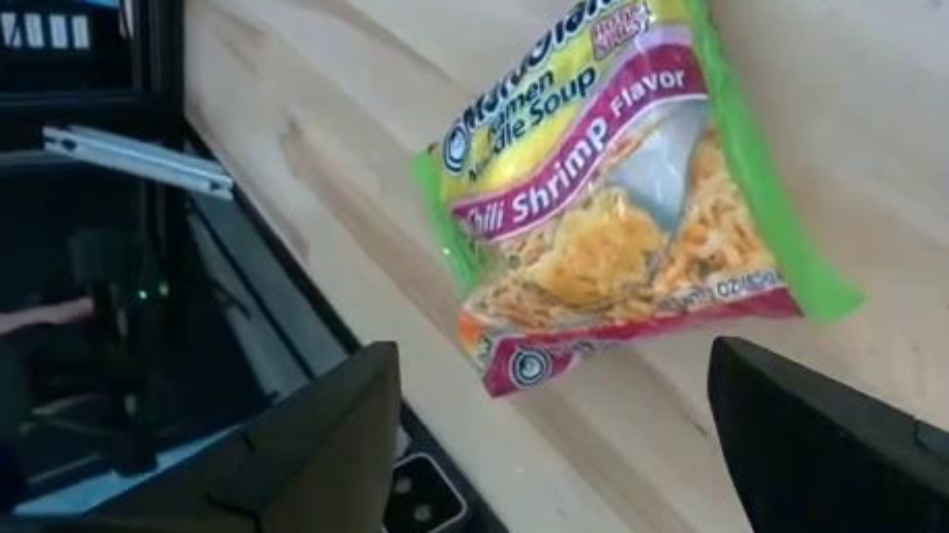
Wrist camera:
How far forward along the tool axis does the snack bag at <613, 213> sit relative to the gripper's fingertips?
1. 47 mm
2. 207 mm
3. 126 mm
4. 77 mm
4
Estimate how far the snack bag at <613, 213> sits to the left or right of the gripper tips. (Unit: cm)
right by 1.8 cm
